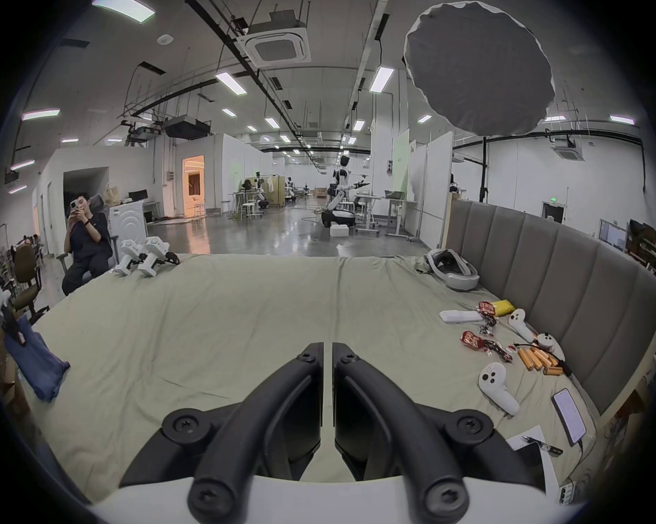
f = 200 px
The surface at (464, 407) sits 9.7 inches from the camera.
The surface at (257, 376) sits 13.0 inches from the camera.
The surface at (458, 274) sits 27.3 inches from the camera.
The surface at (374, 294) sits 25.8 inches from the camera.
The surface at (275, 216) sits 214.9 inches from the camera.
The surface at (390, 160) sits 204.1 inches from the camera.
